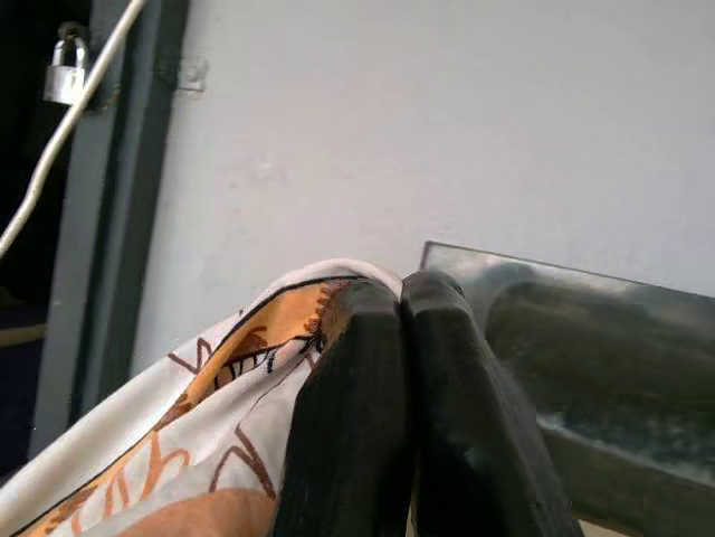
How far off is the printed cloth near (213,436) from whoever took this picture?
10.0 cm
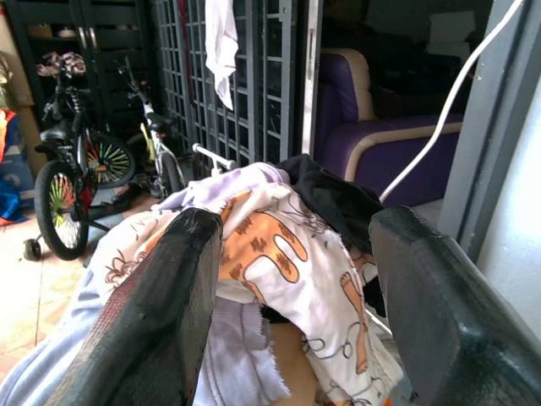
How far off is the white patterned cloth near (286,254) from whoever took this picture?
25.1 cm
